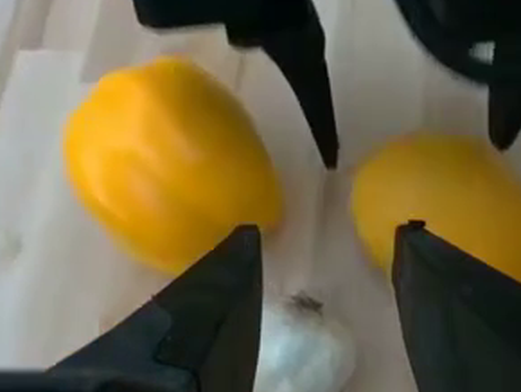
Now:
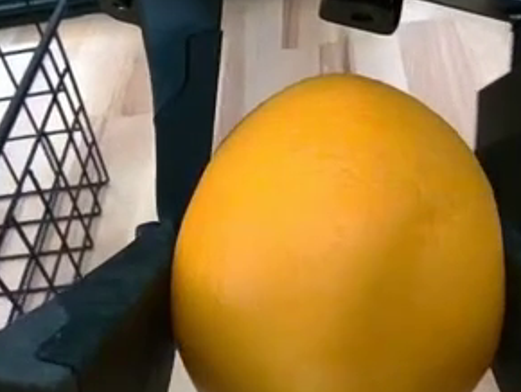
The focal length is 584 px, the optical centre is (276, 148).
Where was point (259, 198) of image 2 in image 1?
out of view
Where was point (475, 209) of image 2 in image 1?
moved
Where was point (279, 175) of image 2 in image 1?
out of view
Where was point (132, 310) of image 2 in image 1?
on the gripper
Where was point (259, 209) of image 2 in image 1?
out of view
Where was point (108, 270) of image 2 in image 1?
on the gripper
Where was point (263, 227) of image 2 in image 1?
out of view
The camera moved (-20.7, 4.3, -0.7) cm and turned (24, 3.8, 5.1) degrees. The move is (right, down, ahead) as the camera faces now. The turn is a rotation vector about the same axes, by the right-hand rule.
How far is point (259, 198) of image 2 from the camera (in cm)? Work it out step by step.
Match in image 1: out of view, so can't triangulate
Estimated depth ≈ 8.3 cm
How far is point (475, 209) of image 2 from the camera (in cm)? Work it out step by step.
Match in image 1: it moved, so can't triangulate
Estimated depth ≈ 8.7 cm
